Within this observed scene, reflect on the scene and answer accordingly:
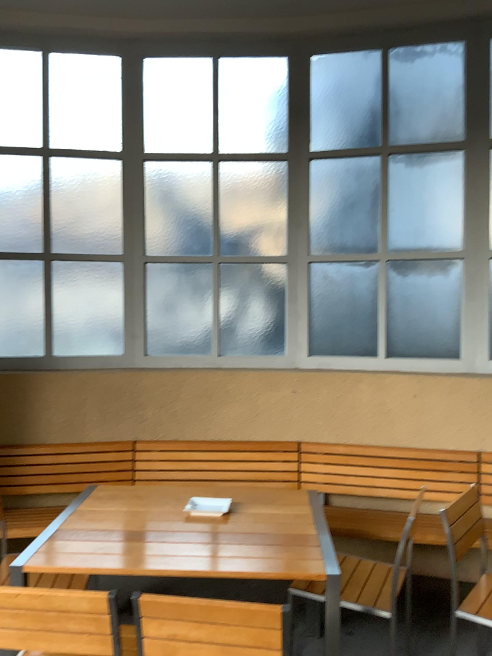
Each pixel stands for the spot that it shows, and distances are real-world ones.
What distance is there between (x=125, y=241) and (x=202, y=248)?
526 mm

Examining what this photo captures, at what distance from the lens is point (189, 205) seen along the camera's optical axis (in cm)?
378

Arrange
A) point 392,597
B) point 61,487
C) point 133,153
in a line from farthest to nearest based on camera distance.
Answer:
point 133,153 → point 61,487 → point 392,597

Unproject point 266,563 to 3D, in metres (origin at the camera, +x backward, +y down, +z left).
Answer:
(-2.01, 0.89, -0.08)

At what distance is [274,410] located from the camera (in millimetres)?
3623

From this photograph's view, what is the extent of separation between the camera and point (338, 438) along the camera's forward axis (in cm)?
356

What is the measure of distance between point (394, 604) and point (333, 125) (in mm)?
3006

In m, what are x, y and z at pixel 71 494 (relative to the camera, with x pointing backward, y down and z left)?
(-3.47, 1.10, 1.10)

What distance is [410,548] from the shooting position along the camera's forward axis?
3.41m

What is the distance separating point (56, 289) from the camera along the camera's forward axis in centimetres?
374

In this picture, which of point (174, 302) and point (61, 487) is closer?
point (61, 487)

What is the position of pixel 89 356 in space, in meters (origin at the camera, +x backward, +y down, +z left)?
(-3.72, 0.24, 1.05)

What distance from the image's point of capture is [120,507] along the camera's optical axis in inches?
101

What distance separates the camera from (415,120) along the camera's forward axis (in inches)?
141

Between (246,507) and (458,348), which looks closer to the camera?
(246,507)

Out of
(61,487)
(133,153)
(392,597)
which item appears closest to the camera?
(392,597)

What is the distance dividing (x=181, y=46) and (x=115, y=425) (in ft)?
8.45

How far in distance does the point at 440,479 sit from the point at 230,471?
4.28ft

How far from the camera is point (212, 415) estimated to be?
3.64 meters

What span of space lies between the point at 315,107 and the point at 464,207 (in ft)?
3.94

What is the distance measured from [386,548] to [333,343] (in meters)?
1.33

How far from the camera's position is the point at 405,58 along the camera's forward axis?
3570 mm
